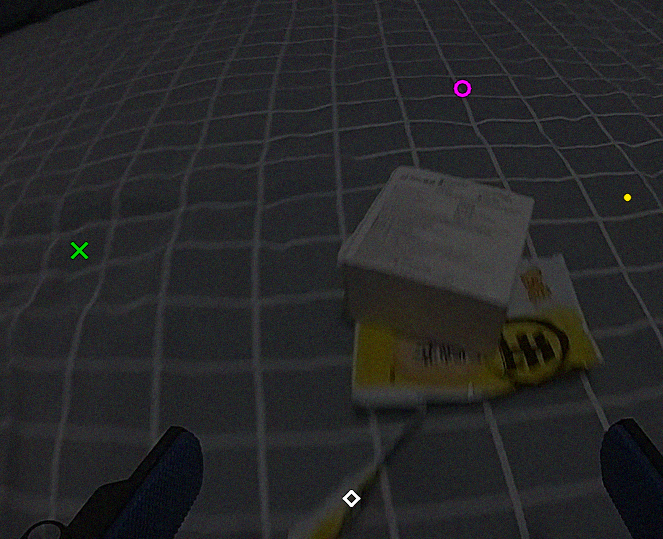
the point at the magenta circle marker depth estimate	0.38m
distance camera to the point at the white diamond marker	0.18m
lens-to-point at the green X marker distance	0.29m
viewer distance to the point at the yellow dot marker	0.27m
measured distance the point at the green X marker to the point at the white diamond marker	0.22m
